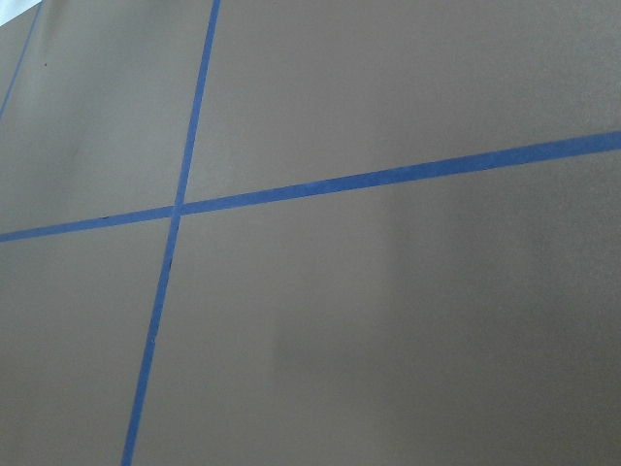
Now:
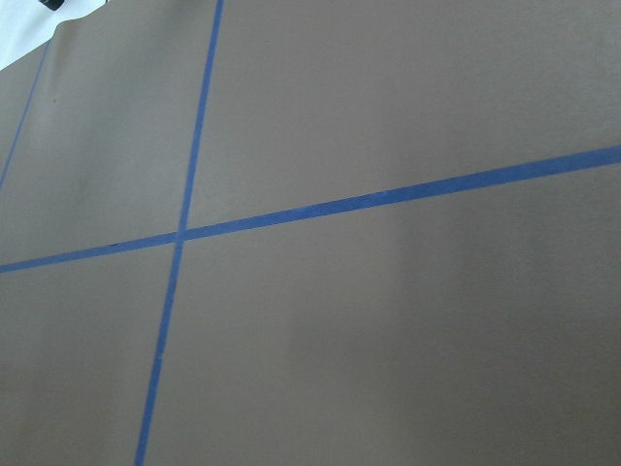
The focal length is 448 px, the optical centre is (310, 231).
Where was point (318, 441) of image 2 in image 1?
[391, 418]
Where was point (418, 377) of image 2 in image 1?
[525, 350]
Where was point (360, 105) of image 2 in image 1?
[449, 28]
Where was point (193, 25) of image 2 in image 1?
out of view
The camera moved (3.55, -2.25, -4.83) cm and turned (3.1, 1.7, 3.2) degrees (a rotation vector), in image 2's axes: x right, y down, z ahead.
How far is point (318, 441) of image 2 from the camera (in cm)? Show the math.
Match in image 1: (391, 418)
Lens distortion: small
With the camera's turn undone = (391, 418) rotated by (-3.1, -1.7, -3.2) degrees = (390, 441)
Disparity in x = 390 - 318 = 72 px
Pixels from centre = 390 - 310 = 80 px
Depth = (focal length * move right - pixels from centre * move ahead) / disparity = (448 * 3.55 - 80 * (-4.83)) / 72 = (1590.4 - (-386.4)) / 72 = 1976.8 / 72 = 27.5 cm
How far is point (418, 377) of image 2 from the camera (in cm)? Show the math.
Match in image 1: (525, 350)
Lens distortion: small
With the camera's turn undone = (525, 350) rotated by (-3.1, -1.7, -3.2) degrees = (519, 363)
Disparity in x = 519 - 418 = 101 px
Pixels from centre = 519 - 310 = 209 px
Depth = (focal length * move right - pixels from centre * move ahead) / disparity = (448 * 3.55 - 209 * (-4.83)) / 101 = (1590.4 - (-1009.47)) / 101 = 2599.87 / 101 = 25.7 cm
